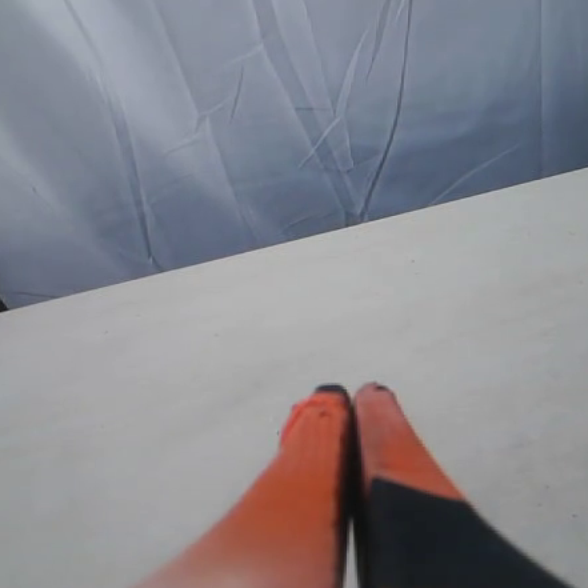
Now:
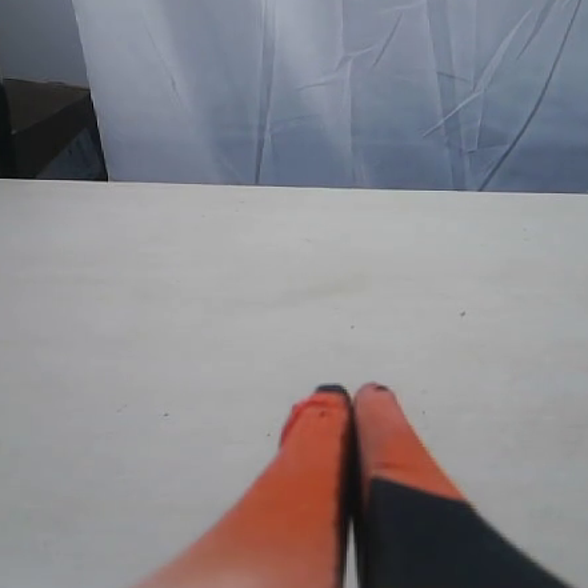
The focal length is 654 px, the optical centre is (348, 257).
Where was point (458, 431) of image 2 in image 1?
hidden
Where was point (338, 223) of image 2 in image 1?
[239, 303]
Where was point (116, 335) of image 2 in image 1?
[56, 513]
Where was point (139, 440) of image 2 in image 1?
out of view
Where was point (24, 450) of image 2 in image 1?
out of view
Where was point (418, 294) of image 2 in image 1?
[331, 371]
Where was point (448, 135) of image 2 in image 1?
[323, 161]
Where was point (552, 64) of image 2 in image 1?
[401, 74]
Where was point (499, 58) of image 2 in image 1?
[349, 80]
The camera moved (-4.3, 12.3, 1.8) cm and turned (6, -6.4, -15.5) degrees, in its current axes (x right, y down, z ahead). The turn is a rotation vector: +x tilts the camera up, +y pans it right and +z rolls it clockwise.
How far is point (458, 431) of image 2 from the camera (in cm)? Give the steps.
Same point in image 1: hidden, so can't triangulate
Depth by eye ≈ 38.7 cm
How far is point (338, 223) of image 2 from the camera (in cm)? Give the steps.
Same point in image 1: (239, 303)
Lens distortion: small
Without the rotation = (239, 303) rotated by (-6, 6.4, 15.5) degrees = (294, 350)
Disparity in y = 350 - 223 = 127 px
Pixels from centre = 350 - 257 = 93 px
Depth = (focal length × move down - pixels from centre × move ahead) / disparity = (654 × 12.3 - 93 × 1.8) / 127 = (8044.2 - 167.4) / 127 = 7876.8 / 127 = 62.0 cm
